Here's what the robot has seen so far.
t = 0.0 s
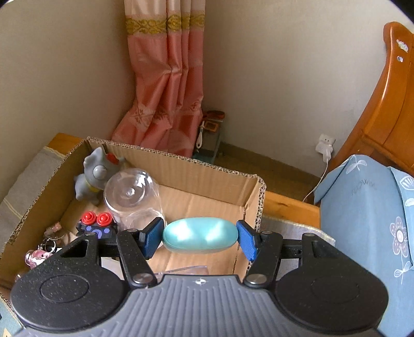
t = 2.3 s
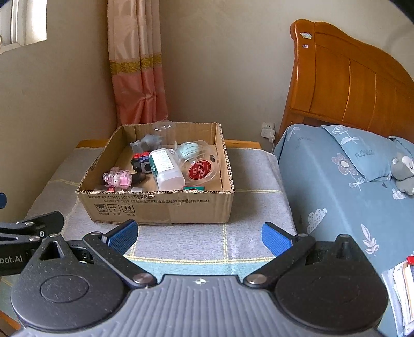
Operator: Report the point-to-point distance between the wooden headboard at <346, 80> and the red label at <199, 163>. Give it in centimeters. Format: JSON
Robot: {"value_cm": 106.4}
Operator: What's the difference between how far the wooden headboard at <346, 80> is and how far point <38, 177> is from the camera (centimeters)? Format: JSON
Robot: {"value_cm": 35.2}
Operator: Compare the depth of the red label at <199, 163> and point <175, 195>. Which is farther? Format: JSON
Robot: {"value": "red label at <199, 163>"}
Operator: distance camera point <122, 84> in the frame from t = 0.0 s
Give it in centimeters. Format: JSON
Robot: {"value_cm": 58.4}
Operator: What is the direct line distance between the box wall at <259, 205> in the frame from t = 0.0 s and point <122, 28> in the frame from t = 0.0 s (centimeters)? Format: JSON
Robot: {"value_cm": 63.8}
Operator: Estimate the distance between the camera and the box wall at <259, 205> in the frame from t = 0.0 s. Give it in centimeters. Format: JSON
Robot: {"value_cm": 19.0}
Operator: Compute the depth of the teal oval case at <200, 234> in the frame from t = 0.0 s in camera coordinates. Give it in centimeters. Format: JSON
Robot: {"value_cm": 11.7}
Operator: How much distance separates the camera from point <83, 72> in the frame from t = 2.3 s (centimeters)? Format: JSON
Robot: {"value_cm": 53.0}
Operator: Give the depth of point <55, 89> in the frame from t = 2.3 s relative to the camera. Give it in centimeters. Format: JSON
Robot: {"value_cm": 41.2}
